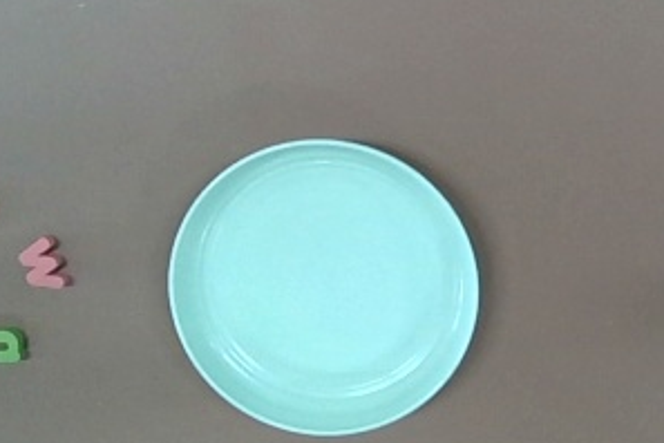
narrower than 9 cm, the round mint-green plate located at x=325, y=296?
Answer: no
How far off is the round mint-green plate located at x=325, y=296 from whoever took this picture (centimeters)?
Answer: 57.7 cm
